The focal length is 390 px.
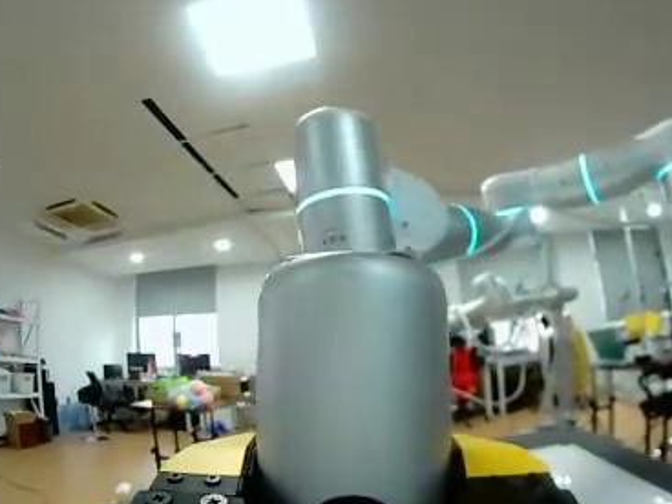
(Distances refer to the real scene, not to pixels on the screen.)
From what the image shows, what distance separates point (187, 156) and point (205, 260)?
262.4 centimetres

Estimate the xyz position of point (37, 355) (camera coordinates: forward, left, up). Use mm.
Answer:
(3628, 3749, -1204)

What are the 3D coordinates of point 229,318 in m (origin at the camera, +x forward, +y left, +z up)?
(5.182, 1.490, -0.911)

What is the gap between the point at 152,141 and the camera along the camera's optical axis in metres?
2.674

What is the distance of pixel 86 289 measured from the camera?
475.6cm

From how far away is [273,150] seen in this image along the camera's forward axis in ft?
10.128

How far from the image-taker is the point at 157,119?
244.2cm

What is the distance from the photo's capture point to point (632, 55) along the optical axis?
1843 millimetres

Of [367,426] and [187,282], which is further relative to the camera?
[187,282]

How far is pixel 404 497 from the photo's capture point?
7.2cm

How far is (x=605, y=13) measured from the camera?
156.8 cm

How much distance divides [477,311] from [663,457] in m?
1.544

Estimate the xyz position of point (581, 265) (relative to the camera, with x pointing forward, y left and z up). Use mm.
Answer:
(4455, -3290, -149)

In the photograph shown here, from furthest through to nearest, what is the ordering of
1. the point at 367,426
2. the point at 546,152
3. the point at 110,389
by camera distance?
1. the point at 110,389
2. the point at 546,152
3. the point at 367,426

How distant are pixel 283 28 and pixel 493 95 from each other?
5.205 feet

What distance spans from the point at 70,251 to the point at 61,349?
1334 millimetres

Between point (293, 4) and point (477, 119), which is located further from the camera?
point (477, 119)

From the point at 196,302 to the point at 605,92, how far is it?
544.2 cm

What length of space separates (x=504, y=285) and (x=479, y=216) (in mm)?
1091

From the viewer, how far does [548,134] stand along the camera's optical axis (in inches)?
115.17

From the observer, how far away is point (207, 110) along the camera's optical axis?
96.91 inches

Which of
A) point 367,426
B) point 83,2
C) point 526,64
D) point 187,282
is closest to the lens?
point 367,426

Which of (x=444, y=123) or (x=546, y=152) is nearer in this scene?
(x=444, y=123)
